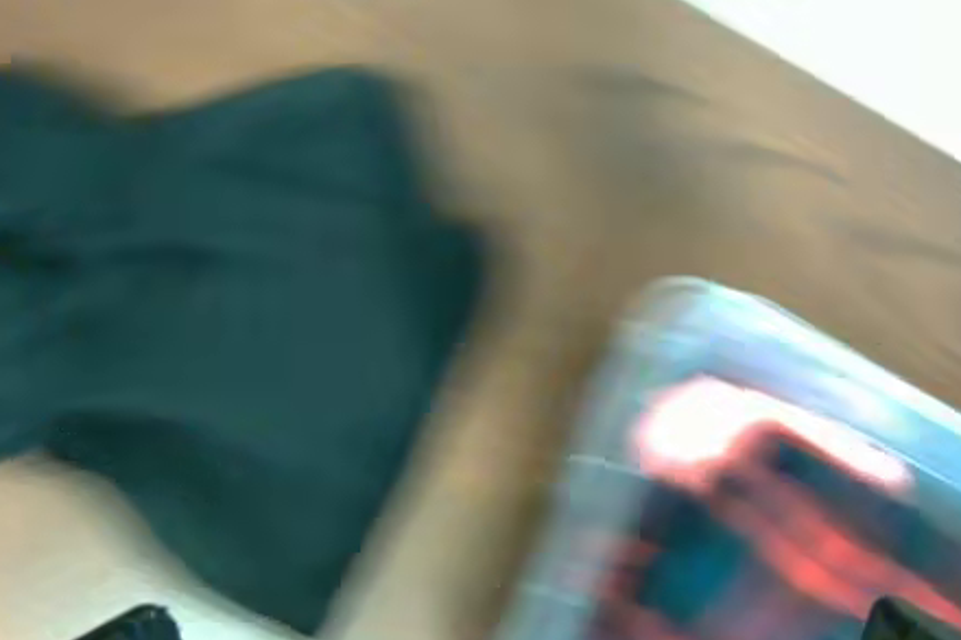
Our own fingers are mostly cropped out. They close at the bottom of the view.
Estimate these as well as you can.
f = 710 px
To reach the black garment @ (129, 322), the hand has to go left.
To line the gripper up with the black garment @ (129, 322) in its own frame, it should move 0.165 m left and 0.039 m down.
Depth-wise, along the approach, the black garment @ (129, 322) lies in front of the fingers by 0.220 m.
